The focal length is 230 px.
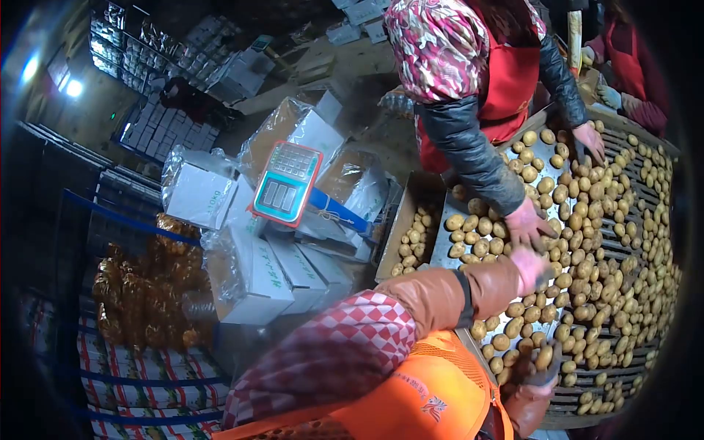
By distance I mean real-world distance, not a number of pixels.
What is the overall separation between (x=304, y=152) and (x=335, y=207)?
1.113 feet

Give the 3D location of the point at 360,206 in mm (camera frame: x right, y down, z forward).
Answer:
(71, -26, 1031)

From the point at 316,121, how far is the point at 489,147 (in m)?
0.73

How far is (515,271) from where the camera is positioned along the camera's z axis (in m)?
0.30

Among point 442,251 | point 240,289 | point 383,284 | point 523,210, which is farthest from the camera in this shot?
point 240,289

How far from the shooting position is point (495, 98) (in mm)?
345

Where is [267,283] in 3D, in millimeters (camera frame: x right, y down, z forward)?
(-326, 303, 892)

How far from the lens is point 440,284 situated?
308mm

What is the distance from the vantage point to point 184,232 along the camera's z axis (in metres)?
1.62

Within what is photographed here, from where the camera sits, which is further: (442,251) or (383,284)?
(442,251)

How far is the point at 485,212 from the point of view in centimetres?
52.8

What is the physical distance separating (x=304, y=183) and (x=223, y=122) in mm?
3089

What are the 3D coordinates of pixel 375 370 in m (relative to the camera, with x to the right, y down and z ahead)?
(0.026, 0.134, 0.155)

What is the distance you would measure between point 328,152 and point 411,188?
44.5 cm

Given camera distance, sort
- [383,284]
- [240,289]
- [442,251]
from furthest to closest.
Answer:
[240,289] → [442,251] → [383,284]

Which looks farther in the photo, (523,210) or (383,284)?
(523,210)

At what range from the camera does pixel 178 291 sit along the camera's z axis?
147.0 cm

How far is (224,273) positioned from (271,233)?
0.36m

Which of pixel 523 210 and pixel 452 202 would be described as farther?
pixel 452 202

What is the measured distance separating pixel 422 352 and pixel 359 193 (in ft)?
2.66

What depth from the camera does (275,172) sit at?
64.6cm

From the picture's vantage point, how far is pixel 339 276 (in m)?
1.41

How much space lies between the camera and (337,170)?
3.920 ft
